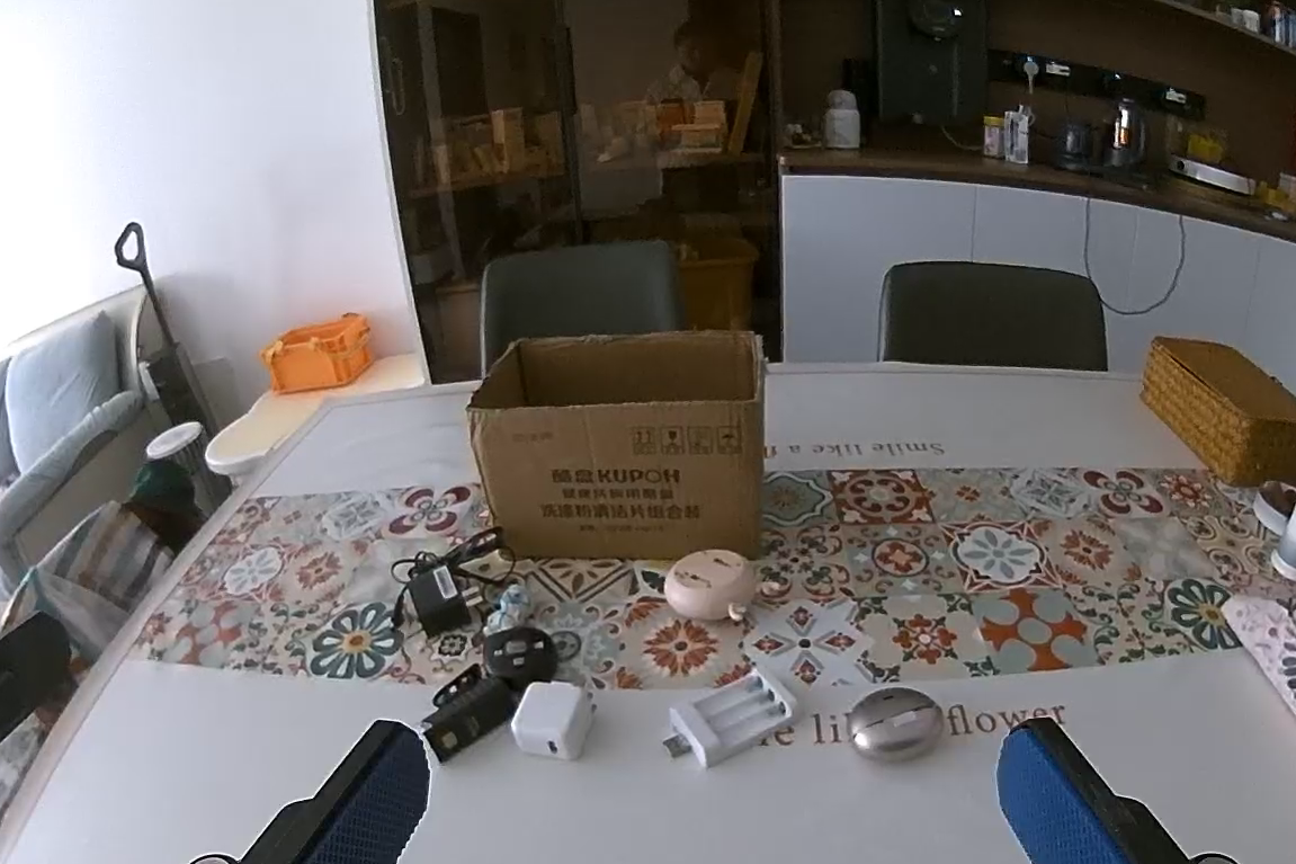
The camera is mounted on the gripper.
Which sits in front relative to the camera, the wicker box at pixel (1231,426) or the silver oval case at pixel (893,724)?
silver oval case

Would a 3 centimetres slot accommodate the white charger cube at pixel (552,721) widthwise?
No.

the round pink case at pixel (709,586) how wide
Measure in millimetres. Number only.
70

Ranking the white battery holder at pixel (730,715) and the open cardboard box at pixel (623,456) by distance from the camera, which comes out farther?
open cardboard box

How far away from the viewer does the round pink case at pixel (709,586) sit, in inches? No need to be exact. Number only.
20

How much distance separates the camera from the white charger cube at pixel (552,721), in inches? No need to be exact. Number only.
17

